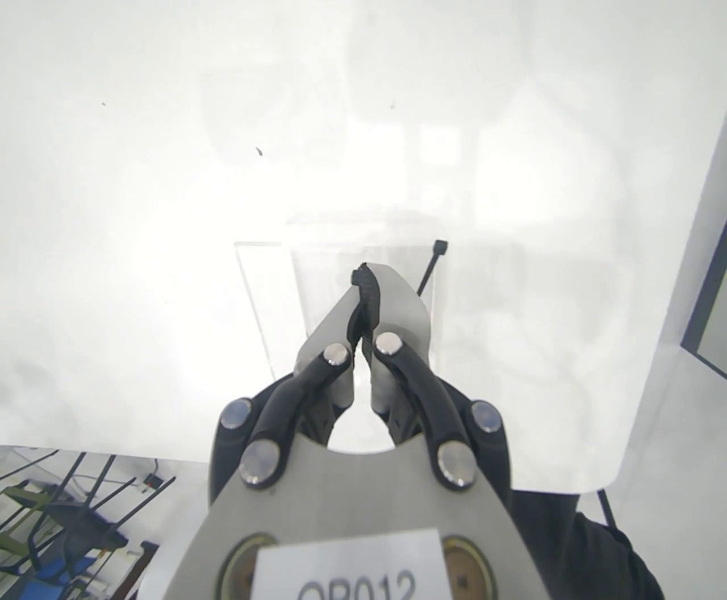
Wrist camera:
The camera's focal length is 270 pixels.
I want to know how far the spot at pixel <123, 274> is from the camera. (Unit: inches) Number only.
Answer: 7.6
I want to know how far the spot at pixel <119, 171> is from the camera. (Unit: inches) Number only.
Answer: 6.1
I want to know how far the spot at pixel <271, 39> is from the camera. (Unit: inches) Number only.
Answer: 4.4
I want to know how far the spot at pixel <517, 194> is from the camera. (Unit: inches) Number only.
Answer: 4.8
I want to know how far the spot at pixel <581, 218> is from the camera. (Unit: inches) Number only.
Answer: 4.8
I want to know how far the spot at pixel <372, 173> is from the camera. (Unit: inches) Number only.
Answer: 5.1
